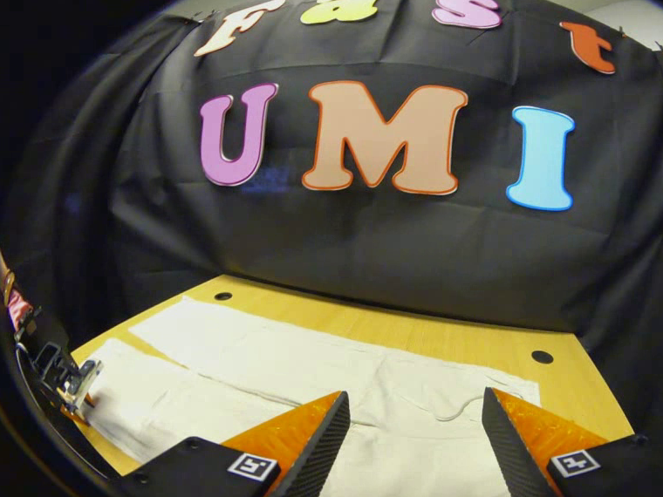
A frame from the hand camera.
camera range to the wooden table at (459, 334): 54.9 centimeters
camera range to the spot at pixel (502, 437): 8.3 centimeters
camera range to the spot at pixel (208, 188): 76.0 centimeters
